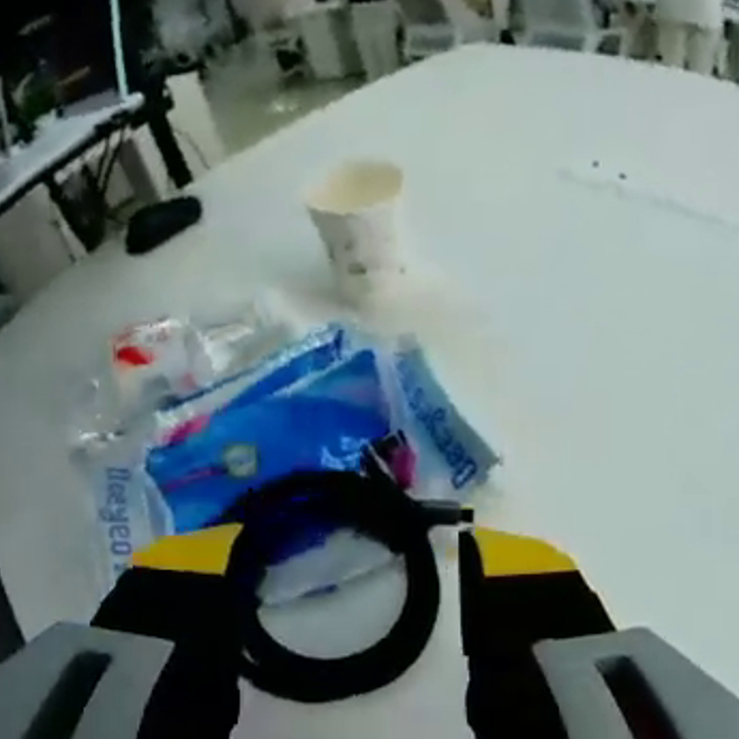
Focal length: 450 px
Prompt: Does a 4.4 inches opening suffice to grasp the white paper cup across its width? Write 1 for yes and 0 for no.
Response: 1

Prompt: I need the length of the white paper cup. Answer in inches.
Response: Estimated 3.9 inches.

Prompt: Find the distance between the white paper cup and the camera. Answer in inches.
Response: Around 10.3 inches.

